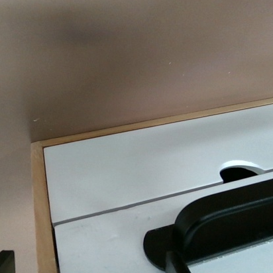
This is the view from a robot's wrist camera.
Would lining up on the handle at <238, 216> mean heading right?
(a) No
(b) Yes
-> (b) Yes
